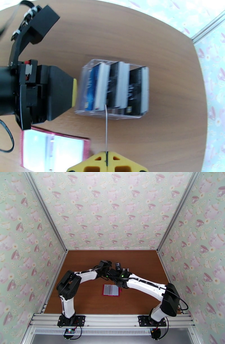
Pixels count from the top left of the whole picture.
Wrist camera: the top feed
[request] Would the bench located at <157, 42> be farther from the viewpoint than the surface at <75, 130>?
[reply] Yep
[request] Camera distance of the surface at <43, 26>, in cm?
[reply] ~10.3 cm
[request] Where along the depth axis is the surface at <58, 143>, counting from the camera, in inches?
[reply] ~8.3 in
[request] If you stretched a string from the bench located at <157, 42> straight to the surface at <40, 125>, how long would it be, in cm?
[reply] ~42.6 cm
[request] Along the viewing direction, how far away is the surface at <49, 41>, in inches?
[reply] ~10.2 in
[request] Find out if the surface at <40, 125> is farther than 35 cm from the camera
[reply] Nope
